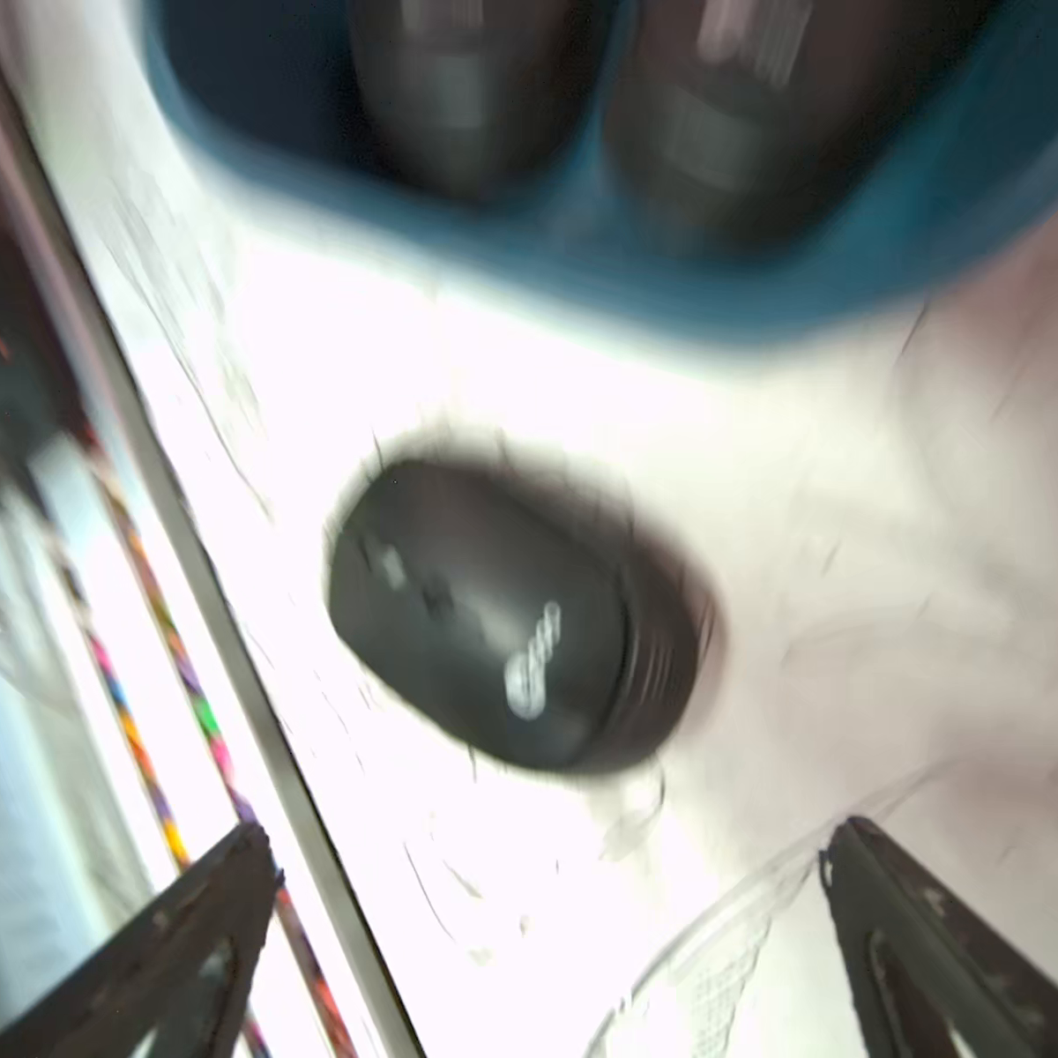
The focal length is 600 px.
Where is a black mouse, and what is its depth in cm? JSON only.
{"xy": [507, 607], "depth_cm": 12.8}
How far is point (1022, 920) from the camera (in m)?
0.13
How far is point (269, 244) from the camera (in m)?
0.18
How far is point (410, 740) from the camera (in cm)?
16.8
